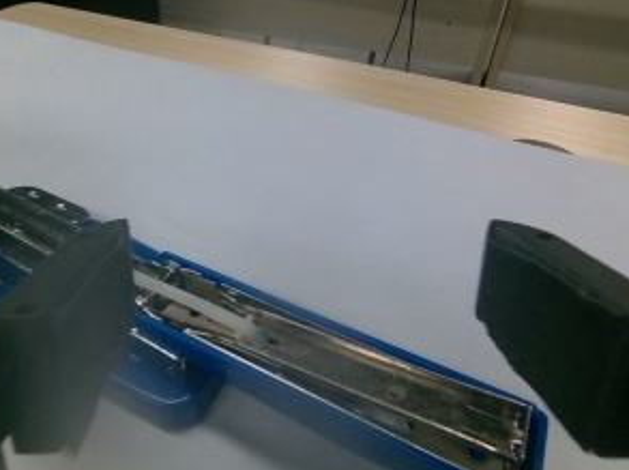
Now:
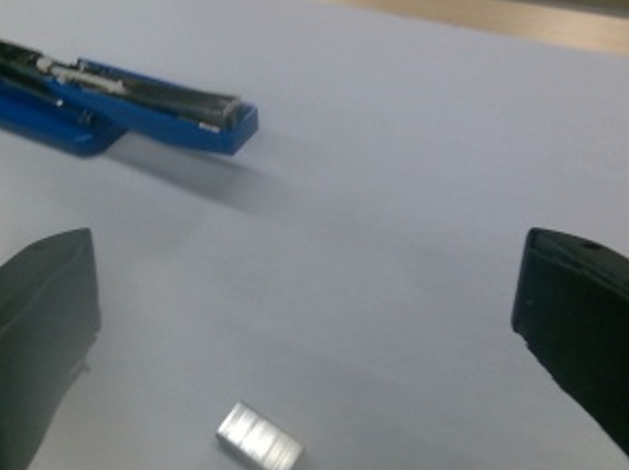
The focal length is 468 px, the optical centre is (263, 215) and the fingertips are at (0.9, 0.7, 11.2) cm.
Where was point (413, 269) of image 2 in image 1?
out of view
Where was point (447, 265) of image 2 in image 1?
out of view
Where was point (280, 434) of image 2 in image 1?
out of view
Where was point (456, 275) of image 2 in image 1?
out of view
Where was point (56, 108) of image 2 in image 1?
[134, 340]
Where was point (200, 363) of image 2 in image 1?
out of view
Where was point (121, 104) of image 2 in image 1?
[257, 370]
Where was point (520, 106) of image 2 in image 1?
out of view
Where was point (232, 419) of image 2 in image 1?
out of view
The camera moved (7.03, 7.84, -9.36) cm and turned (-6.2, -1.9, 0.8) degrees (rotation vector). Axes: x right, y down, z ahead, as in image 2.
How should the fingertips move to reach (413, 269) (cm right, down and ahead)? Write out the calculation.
In image 1: out of view, so can't triangulate
Depth by eye ≈ 18.2 cm
Right of the camera = (x - centre x) * depth / focal length = (413 - 263) * 18.2 / 468 = 5.8 cm
Down from the camera = (y - centre y) * depth / focal length = (269 - 215) * 18.2 / 468 = 2.1 cm
From the fingertips = (right, down, depth) - fingertips = (5.8, 2.1, 18.2) - (0.9, 0.7, 11.2) = (4.9, 1.4, 7.0) cm
If I closed now, would that point be between the fingertips? no
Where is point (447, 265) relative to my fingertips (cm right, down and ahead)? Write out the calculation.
In image 1: out of view, so can't triangulate
Depth by eye ≈ 18.2 cm
Right of the camera = (x - centre x) * depth / focal length = (447 - 263) * 18.2 / 468 = 7.2 cm
Down from the camera = (y - centre y) * depth / focal length = (265 - 215) * 18.2 / 468 = 1.9 cm
From the fingertips = (right, down, depth) - fingertips = (7.2, 1.9, 18.2) - (0.9, 0.7, 11.2) = (6.3, 1.2, 7.0) cm
If I closed now, would that point be between the fingertips? no
